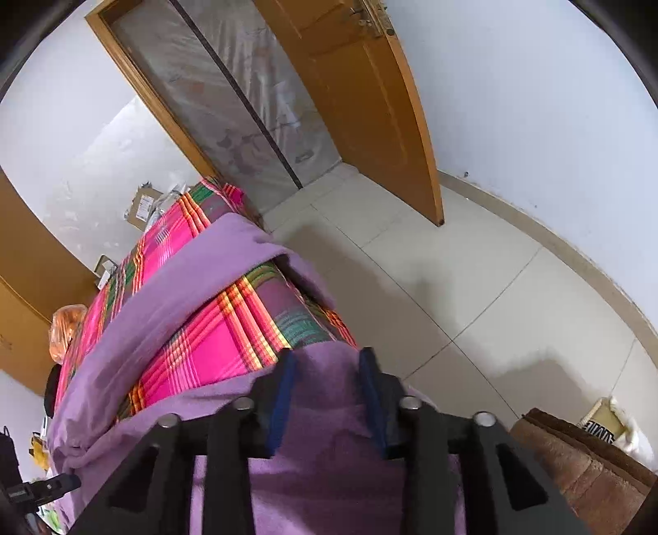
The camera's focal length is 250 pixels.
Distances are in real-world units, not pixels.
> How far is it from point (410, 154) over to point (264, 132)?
101.1 cm
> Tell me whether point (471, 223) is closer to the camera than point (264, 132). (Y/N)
Y
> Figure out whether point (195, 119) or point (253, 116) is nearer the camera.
point (195, 119)
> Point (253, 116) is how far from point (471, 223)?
138.3 cm
